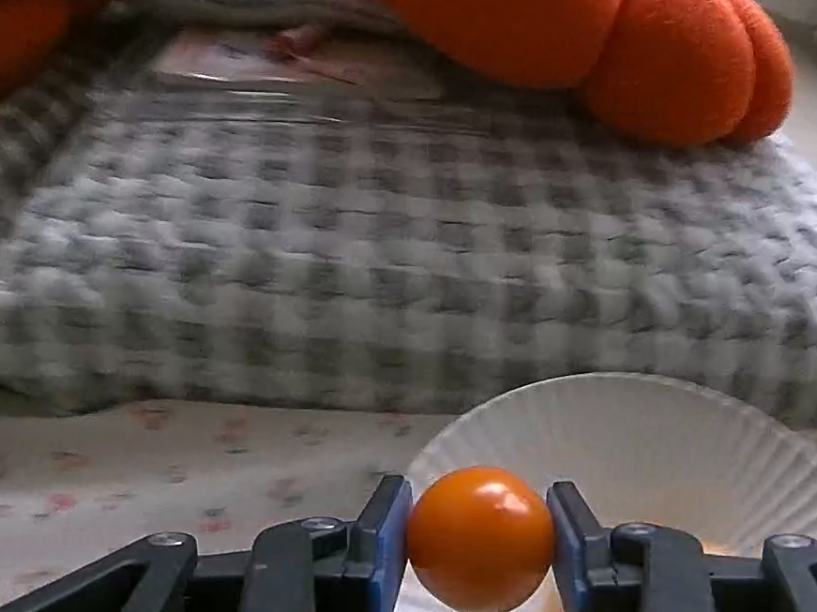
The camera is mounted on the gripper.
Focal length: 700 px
In a horizontally flipped, selfie-style version of this photo, is the white ribbed plate located at (x=673, y=453) on the right or left?
left

To move the white ribbed plate located at (x=673, y=453) toward the middle of the image, do I slide it right or left?
left

